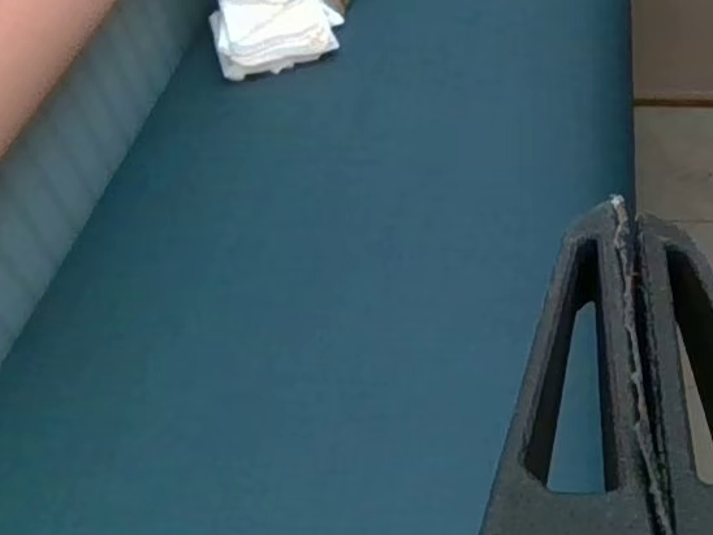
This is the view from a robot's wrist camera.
What depth does the camera see the blue bench seat at column 333, row 311 at?
787 mm

Of the surface at column 514, row 99 and the surface at column 666, row 198, which has the smaller depth?
The surface at column 514, row 99

How far from the camera would you say the surface at column 547, row 163 is?
867 mm

Distance of the surface at column 20, row 277 from the lens?
890 mm

Where along the depth axis is the surface at column 324, row 363, counting from the camera?
749 mm

In this picture, how far from the camera is the surface at column 413, row 284?
789 mm

